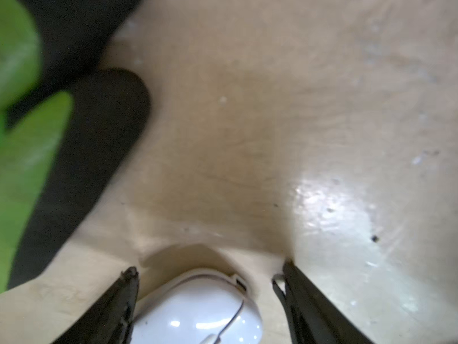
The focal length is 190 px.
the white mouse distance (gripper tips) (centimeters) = 1.6
